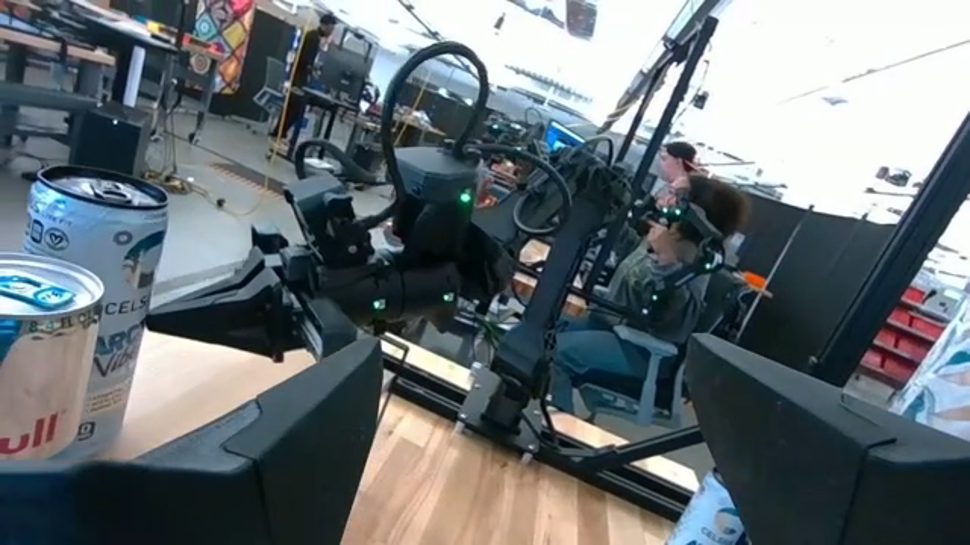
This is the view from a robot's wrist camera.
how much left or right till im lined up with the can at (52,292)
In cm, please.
left: 18 cm
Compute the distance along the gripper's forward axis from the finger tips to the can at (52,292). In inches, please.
3 in
